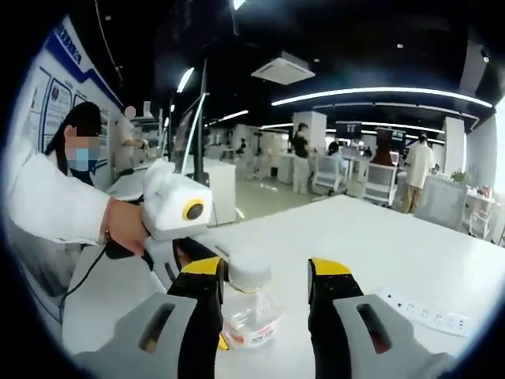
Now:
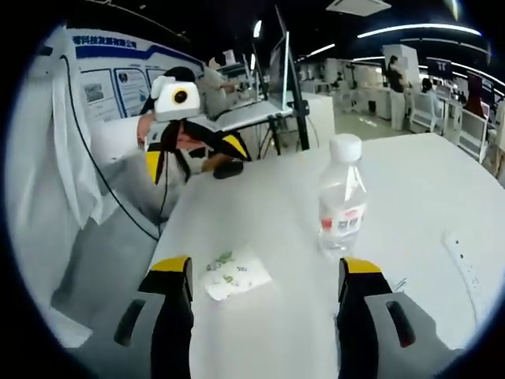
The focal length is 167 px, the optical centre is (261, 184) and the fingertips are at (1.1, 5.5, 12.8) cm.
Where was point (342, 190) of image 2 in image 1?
[252, 315]
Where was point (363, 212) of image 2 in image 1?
[278, 322]
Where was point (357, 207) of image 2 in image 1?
[271, 323]
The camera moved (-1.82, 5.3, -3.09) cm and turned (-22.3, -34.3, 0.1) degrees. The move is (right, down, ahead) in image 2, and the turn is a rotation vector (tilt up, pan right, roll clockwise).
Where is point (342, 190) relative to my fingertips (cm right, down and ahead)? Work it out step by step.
In image 1: (252, 315)
Lens distortion: too large to triangulate
Estimated depth ~ 15.2 cm
Right of the camera ~ 8.0 cm
Down from the camera ~ 0.6 cm
Offset = (right, down, depth) - fingertips = (8.0, 0.6, 15.2) - (1.1, 5.5, 12.8) = (6.9, -4.9, 2.4) cm
Between the fingers? no
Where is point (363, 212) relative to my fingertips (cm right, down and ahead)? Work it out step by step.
In image 1: (278, 322)
Lens distortion: too large to triangulate
Estimated depth ~ 16.1 cm
Right of the camera ~ 11.4 cm
Down from the camera ~ 3.1 cm
Offset = (right, down, depth) - fingertips = (11.4, 3.1, 16.1) - (1.1, 5.5, 12.8) = (10.3, -2.4, 3.3) cm
Between the fingers? no
